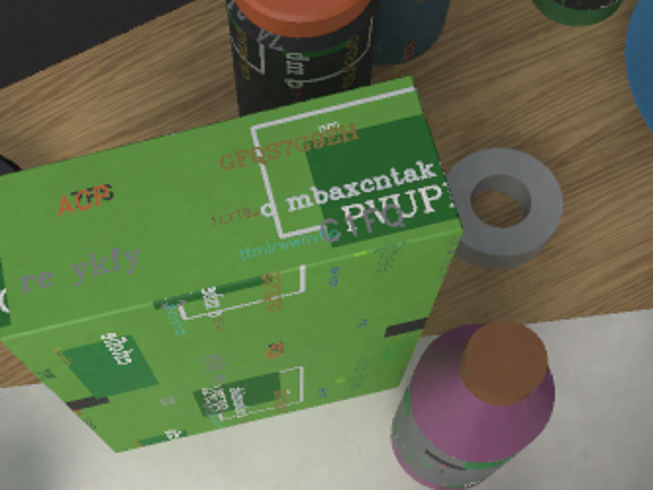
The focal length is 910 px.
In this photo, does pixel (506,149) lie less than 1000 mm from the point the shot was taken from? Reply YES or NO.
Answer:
YES
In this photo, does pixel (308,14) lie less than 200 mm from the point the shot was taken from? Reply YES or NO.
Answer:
NO
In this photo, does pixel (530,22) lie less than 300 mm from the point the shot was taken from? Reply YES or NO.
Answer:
NO
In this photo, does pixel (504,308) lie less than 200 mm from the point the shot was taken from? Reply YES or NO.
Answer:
NO
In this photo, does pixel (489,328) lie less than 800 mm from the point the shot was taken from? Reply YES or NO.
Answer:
YES
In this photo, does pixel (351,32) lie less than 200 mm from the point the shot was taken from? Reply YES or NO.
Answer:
NO
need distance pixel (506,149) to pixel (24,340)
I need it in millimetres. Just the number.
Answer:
318
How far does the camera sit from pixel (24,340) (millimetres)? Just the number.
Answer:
289
